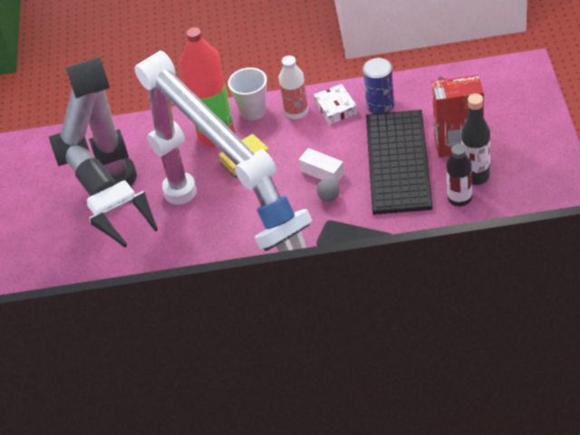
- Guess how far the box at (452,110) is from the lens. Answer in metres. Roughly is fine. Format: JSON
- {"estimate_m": 2.8}
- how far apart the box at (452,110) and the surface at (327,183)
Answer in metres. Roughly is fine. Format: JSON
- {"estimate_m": 0.3}
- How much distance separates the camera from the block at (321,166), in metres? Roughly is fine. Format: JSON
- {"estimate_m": 2.9}
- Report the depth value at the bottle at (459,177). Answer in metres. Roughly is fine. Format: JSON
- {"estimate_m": 2.7}
